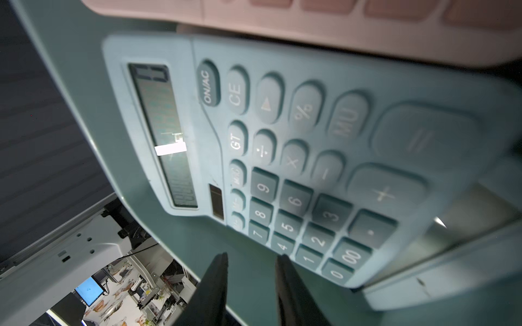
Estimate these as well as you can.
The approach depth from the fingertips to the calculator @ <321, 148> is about 5 mm.
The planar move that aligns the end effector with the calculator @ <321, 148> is 27 mm right and 59 mm up.
